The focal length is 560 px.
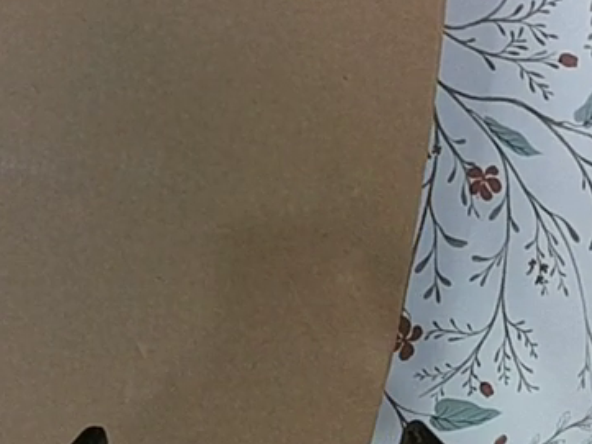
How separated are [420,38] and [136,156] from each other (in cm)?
9.6

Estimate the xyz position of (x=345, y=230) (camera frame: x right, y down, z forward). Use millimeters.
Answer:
(15, 3, 172)

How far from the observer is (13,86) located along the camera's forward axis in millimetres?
165

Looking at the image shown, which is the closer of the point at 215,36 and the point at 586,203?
the point at 215,36

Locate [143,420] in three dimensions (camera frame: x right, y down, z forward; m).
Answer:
(-0.051, 0.069, 0.179)

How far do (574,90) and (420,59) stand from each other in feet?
0.35

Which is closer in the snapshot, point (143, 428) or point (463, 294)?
point (143, 428)

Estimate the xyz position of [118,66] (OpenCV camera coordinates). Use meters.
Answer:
(-0.056, -0.049, 0.165)

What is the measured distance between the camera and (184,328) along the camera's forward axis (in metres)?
0.17

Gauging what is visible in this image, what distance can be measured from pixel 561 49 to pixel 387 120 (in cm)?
11.7

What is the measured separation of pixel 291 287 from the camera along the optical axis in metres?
0.17

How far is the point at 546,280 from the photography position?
0.772 feet

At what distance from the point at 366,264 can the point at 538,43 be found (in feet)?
0.44

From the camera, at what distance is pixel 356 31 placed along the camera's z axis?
16.4 centimetres

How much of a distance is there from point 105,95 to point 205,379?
0.318 ft

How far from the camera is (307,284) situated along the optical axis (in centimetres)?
17.4

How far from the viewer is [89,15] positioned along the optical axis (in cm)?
16.2

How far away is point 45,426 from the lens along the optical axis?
178 millimetres

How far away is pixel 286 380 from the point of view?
0.582 feet

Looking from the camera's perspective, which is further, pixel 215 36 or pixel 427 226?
pixel 427 226

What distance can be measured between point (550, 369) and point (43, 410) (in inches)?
8.51
